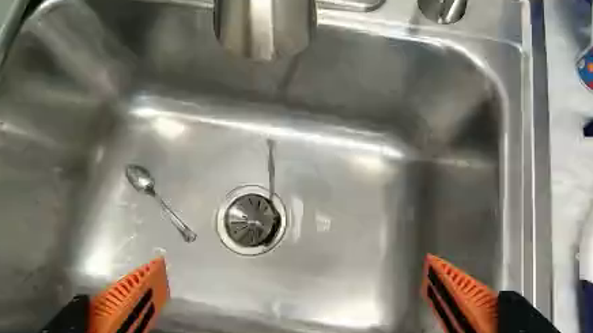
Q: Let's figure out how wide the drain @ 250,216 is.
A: 11.0 centimetres
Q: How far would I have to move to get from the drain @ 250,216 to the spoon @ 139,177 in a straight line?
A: 19.0 centimetres
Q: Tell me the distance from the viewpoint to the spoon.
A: 52.2 centimetres
